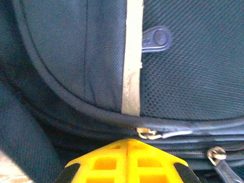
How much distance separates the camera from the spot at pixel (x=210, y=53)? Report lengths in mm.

I'd estimate 90 mm.

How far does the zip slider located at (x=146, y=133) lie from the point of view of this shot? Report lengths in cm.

Maybe 9.6 cm.

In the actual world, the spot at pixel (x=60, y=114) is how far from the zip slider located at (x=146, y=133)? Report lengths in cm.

Around 5.8 cm, point to point.

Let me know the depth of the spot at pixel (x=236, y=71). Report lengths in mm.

Looks like 92 mm.

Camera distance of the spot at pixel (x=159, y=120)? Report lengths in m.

Its depth is about 0.086 m.

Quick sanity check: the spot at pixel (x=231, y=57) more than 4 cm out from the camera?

yes

